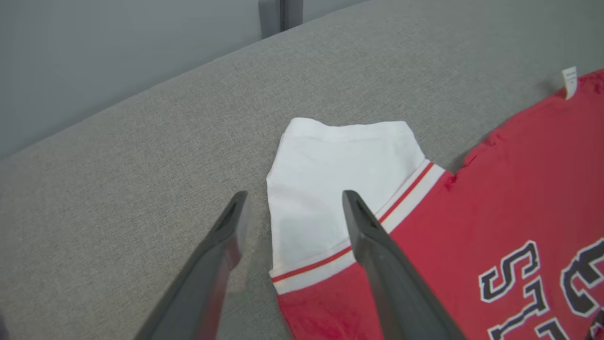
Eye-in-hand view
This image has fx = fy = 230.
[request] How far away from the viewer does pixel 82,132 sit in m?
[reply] About 0.216 meters.
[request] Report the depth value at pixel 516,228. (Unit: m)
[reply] About 0.182 meters.
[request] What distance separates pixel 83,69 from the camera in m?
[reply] About 0.384 meters.
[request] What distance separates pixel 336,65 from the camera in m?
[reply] About 0.252 meters.
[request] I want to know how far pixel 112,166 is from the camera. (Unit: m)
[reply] About 0.200 meters.
